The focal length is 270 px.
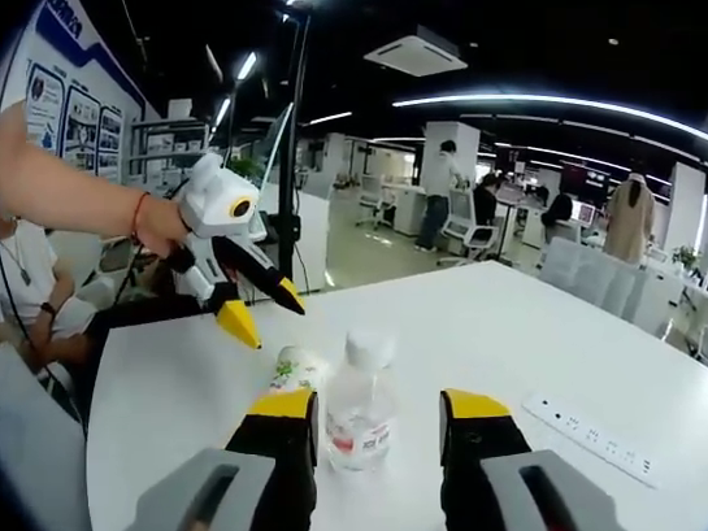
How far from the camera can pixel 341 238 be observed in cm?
400.4

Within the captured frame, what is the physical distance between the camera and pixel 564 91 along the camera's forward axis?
233.9 cm

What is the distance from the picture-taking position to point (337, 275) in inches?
105.73

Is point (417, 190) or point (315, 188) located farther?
point (417, 190)

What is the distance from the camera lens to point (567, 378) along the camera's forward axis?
0.345 metres

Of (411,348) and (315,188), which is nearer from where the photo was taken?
(411,348)

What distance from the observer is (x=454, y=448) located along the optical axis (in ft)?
0.213

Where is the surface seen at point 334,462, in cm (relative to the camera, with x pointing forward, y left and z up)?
(21.2, 2.2, -18.8)

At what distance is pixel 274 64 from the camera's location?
308.4cm

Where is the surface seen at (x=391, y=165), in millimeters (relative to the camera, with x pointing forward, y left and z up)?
(5033, -710, 1941)

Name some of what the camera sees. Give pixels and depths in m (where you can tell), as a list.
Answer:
- water bottle (360,417)
- paper cup (295,368): 0.296 m

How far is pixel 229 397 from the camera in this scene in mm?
303

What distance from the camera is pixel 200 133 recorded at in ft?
12.993

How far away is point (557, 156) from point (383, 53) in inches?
155.70

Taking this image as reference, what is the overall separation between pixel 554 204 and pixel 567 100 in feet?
7.348

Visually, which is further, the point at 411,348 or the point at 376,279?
the point at 376,279

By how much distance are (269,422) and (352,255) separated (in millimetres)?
3251

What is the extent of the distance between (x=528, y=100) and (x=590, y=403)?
15.999ft
